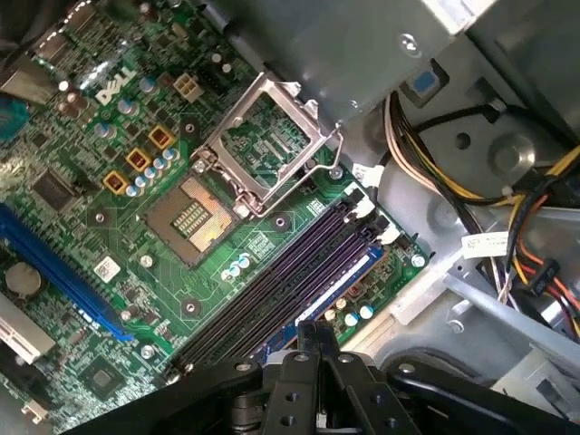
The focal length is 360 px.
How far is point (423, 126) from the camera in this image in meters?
0.21

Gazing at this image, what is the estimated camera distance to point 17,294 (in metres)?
0.21

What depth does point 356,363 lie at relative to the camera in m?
0.11

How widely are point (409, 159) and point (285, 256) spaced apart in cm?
9.1

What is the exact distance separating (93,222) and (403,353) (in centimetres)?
20.7

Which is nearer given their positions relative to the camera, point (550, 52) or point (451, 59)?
point (550, 52)

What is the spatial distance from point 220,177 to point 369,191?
0.282ft

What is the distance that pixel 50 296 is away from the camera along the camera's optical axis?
0.21 m

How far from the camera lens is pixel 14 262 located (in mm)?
207

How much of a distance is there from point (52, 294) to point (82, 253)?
0.03m

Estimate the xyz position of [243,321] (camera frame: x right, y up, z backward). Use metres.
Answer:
(-0.028, -0.059, -0.211)

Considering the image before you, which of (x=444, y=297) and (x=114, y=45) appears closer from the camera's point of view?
(x=114, y=45)

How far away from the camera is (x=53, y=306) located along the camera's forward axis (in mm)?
214

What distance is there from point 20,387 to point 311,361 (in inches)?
7.85

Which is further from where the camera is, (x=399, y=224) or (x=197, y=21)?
(x=399, y=224)

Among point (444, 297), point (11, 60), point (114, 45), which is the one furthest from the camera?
point (444, 297)

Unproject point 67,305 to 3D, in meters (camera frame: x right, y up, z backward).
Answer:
(-0.135, -0.051, -0.214)

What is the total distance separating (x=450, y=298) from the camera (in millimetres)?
232

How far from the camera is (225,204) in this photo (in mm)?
208

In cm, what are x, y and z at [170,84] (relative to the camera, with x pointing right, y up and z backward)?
(-6.6, 7.6, -19.7)

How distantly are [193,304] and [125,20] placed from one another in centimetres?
16.6

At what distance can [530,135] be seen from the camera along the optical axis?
217 millimetres

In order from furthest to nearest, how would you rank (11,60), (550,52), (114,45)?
(114,45), (550,52), (11,60)
